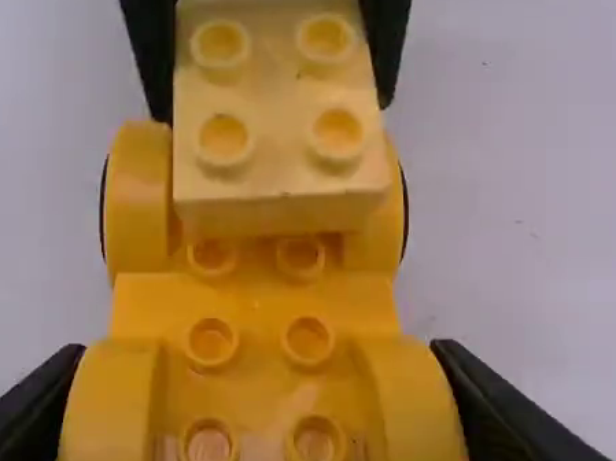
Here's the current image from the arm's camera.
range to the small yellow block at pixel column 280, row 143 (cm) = 8.3
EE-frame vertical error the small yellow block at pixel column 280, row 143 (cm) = up: 4.1
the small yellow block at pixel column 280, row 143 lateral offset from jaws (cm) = right: 0.2
